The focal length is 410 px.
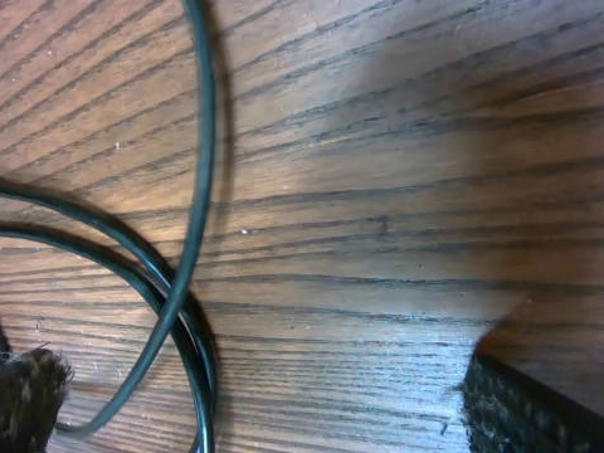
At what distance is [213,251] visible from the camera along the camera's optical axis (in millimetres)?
116

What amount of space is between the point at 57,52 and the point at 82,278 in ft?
0.25

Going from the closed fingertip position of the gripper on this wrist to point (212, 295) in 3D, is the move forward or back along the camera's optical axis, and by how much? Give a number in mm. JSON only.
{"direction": "forward", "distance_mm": 27}

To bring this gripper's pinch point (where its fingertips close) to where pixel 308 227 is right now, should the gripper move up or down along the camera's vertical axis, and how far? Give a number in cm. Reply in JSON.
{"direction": "up", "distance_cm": 3.4}

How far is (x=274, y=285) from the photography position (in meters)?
0.11

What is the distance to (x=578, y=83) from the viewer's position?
7.6 cm

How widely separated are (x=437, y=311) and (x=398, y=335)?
0.01 meters

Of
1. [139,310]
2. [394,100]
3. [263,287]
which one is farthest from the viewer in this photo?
[139,310]

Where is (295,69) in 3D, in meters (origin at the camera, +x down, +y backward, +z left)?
(-0.035, -0.092, 0.002)

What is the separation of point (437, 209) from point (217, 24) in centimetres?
6.6

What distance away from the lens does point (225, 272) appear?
0.383ft

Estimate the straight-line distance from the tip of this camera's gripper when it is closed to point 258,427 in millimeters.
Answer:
49

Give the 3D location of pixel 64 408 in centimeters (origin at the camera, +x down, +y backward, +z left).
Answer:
(8.1, -17.4, 10.6)

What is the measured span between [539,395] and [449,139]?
5.1cm

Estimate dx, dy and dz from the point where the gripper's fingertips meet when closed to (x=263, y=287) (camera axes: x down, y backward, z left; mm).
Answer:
(-17, -19, 3)

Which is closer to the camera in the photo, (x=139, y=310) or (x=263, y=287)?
(x=263, y=287)

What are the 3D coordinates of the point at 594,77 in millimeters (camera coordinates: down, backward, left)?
(-26, -75, -51)

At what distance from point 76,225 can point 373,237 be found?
10.0 centimetres

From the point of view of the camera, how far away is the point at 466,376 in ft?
0.33

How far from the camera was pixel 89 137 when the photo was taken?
4.70 inches

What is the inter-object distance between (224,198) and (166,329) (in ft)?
0.16

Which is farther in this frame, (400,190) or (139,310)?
(139,310)

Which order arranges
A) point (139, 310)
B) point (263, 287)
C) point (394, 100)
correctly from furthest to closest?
point (139, 310)
point (263, 287)
point (394, 100)

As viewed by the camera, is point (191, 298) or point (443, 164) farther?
point (191, 298)

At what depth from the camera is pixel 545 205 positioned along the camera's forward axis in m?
0.08

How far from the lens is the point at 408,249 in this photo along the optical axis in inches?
3.78

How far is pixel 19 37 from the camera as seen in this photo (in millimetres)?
117
